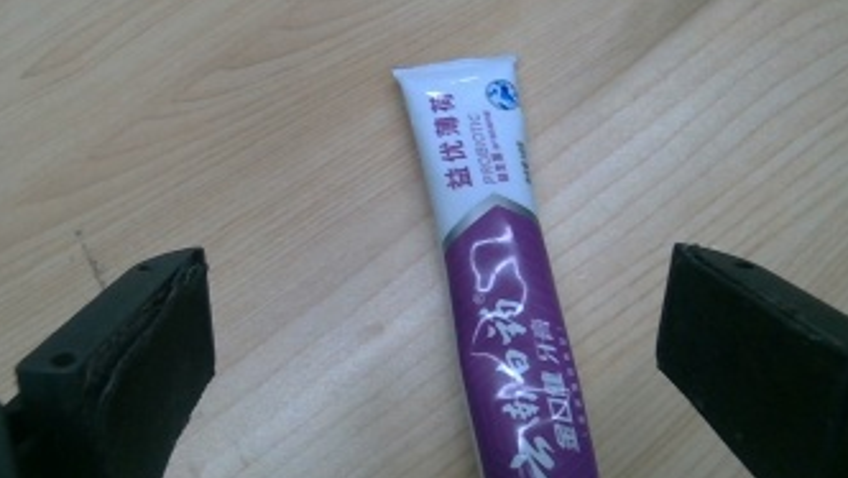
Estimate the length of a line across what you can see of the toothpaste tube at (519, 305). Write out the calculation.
Actual size ≈ 3.0 cm
Opposite edges: (456, 318), (554, 298)
Size in the image = √((554 − 456)² + (318 − 298)²) = 100 px
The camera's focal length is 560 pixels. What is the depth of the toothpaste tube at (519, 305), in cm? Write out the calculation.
Depth = focal length × actual size / size in the image = 560 × 3.0 / 100 = 16.8 cm
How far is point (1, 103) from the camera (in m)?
0.24
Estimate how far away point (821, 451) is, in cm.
6.7
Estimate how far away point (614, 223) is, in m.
0.19
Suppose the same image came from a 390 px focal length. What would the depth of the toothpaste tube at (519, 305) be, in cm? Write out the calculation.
Depth = focal length × actual size / size in the image = 390 × 3.0 / 100 = 11.7 cm
